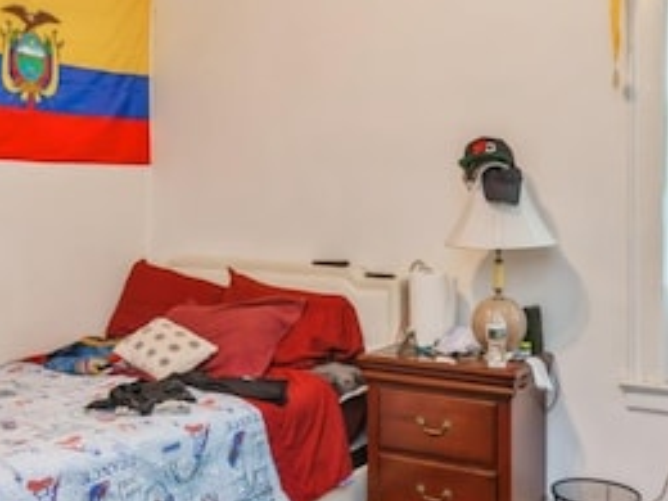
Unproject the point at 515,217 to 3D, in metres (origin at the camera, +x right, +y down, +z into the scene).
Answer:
(0.64, -0.12, 3.11)

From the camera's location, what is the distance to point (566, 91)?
322 cm

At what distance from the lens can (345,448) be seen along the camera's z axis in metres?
3.21

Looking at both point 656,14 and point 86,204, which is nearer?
point 656,14

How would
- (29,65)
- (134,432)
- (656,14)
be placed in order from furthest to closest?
(29,65)
(656,14)
(134,432)

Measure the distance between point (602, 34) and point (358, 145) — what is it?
1076mm

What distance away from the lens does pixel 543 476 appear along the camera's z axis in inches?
128

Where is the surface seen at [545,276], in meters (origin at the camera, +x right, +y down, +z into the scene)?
(0.78, 0.09, 3.30)

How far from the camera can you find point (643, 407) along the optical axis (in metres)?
3.12

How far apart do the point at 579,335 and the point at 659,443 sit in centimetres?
45

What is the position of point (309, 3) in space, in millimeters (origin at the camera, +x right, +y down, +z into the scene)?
(-106, -1072, 3794)

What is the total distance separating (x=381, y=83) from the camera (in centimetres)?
363

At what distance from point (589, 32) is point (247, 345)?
66.0 inches

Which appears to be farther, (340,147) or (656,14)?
(340,147)

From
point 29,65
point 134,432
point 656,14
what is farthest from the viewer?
point 29,65

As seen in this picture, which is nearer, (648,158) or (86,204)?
(648,158)

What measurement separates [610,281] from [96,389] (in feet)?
6.00

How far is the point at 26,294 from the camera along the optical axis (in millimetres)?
3753

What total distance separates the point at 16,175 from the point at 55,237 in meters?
0.33

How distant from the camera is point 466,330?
3.32 m

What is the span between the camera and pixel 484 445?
2.96m

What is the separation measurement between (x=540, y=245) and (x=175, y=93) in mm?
1994

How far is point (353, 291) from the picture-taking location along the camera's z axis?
359 centimetres
